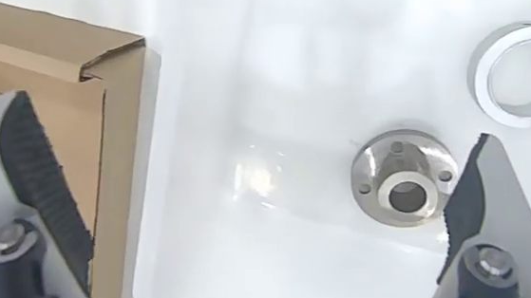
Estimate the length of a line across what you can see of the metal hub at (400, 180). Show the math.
Physical span ≈ 5.1 cm
Edge pixels: (381, 223), (422, 133)
Span in pixels = √((422 - 381)² + (223 - 133)²) = 99 px
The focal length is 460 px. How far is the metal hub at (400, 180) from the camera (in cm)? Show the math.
Distance = focal length · physical span / span in pixels = 460 · 5.1 / 99 = 23.7 cm
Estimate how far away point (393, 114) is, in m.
0.238
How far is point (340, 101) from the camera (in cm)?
24.1
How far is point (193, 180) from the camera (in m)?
0.274
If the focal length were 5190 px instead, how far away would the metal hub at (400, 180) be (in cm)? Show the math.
Distance = focal length · physical span / span in pixels = 5190 · 5.1 / 99 = 267.4 cm
